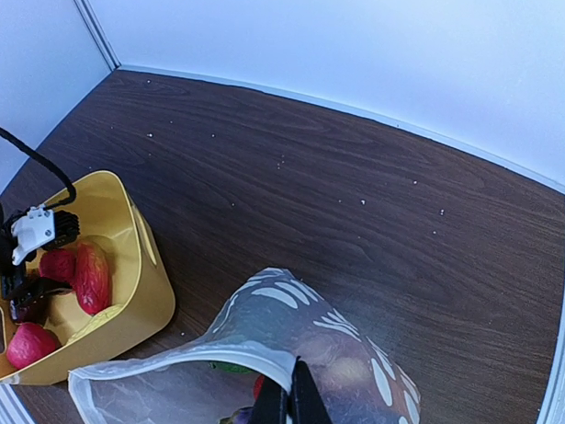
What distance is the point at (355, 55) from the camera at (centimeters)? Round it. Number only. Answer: 44
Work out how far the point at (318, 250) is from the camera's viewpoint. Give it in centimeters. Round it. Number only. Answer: 39
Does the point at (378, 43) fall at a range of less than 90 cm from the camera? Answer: yes
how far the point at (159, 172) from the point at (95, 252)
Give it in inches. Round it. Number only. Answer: 7
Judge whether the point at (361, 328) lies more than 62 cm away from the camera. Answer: no
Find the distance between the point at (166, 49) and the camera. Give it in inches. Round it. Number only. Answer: 25
